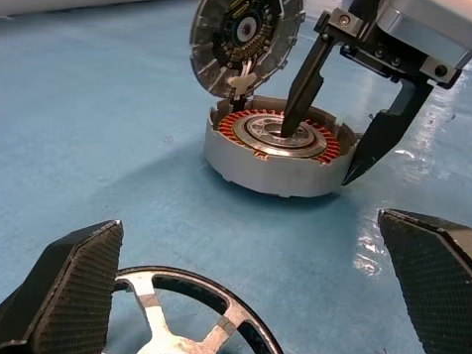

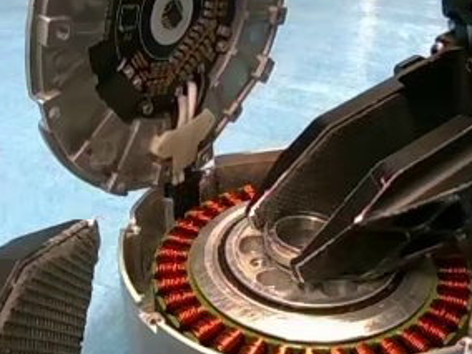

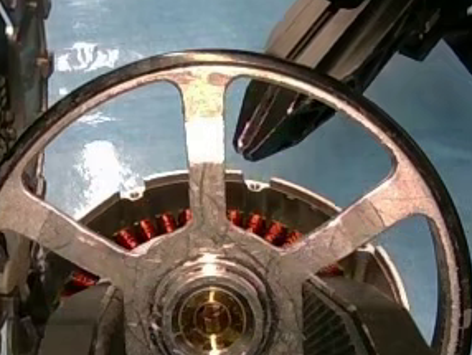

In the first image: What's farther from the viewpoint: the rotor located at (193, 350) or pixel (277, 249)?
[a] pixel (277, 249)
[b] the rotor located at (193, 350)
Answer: a
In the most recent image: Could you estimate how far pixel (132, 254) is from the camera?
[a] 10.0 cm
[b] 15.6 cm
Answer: a
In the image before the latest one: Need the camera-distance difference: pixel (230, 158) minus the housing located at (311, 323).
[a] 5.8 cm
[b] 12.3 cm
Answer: a
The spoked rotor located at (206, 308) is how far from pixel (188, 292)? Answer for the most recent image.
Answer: 0.4 cm
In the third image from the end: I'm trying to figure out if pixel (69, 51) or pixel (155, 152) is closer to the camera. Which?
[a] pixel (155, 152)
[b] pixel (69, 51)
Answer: a
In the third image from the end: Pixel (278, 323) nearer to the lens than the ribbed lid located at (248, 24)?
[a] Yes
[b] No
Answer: a
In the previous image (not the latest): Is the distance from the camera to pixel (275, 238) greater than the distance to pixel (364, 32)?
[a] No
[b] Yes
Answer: a
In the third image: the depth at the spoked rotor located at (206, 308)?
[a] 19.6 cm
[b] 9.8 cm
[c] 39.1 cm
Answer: b
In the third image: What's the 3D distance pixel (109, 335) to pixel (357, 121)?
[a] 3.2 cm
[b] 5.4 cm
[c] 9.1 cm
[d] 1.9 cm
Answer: b
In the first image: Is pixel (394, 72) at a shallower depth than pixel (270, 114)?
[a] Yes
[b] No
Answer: a
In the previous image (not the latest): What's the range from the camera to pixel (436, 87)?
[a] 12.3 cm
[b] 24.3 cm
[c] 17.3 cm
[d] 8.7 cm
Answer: c
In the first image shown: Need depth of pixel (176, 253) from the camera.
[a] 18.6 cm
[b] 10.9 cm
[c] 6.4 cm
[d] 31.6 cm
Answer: a
